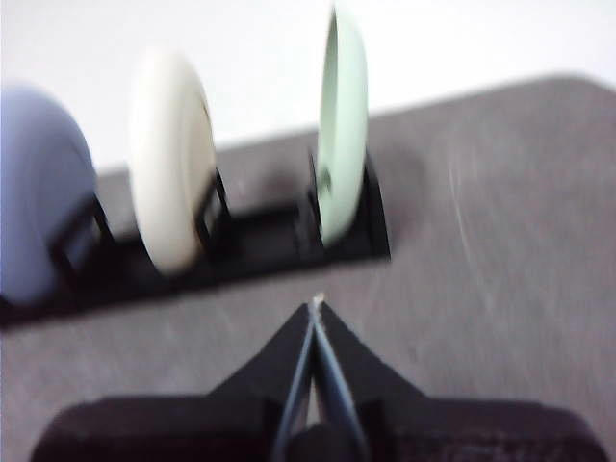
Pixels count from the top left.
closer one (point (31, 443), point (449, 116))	Point (31, 443).
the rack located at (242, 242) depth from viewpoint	476 millimetres.
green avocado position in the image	No green avocado in view.
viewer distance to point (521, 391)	265 millimetres.
